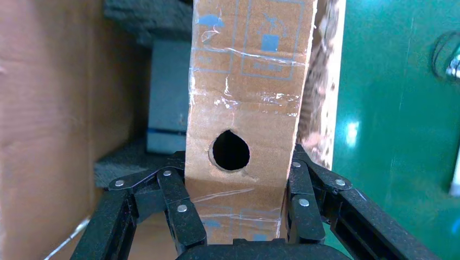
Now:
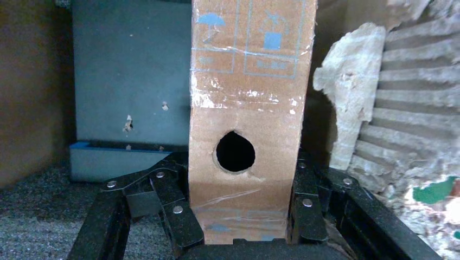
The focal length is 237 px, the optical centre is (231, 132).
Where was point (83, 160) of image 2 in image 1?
[154, 140]
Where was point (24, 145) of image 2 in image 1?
[120, 130]
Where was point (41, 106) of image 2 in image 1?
[128, 106]
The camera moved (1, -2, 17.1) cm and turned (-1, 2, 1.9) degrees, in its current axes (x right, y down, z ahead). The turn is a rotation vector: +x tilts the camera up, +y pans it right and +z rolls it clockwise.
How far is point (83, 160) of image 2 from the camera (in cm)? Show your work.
Match in image 1: (154, 140)
Lens distortion: small
With the camera's turn undone = (154, 140) rotated by (1, -2, -1.9) degrees = (145, 139)
Parallax in x = 145 - 83 = 62 px
Pixels from centre = 145 - 231 = -86 px
Depth = (focal length × move right - pixels from centre × move ahead) / parallax = (237 × 1 - (-86) × 17.1) / 62 = (237 - (-1470.6)) / 62 = 1707.6 / 62 = 27.5 cm
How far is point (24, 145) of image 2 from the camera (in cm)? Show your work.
Match in image 1: (120, 130)
Lens distortion: small
With the camera's turn undone = (120, 130) rotated by (1, -2, -1.9) degrees = (110, 130)
Parallax in x = 110 - 24 = 86 px
Pixels from centre = 110 - 231 = -121 px
Depth = (focal length × move right - pixels from centre × move ahead) / parallax = (237 × 1 - (-121) × 17.1) / 86 = (237 - (-2069.1)) / 86 = 2306.1 / 86 = 26.8 cm
